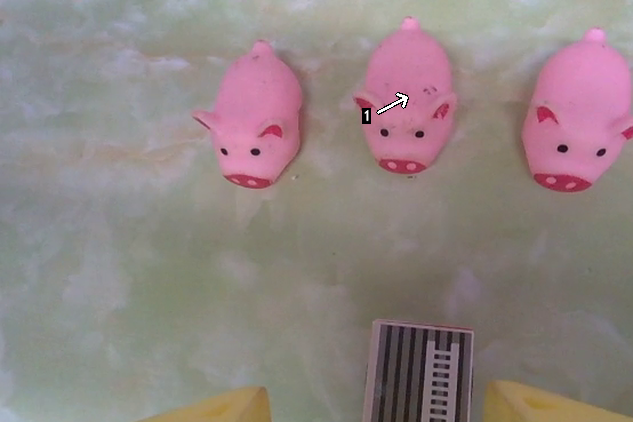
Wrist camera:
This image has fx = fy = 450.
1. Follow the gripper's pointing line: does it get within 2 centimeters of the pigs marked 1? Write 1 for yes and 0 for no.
0
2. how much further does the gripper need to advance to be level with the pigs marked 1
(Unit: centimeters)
7.7
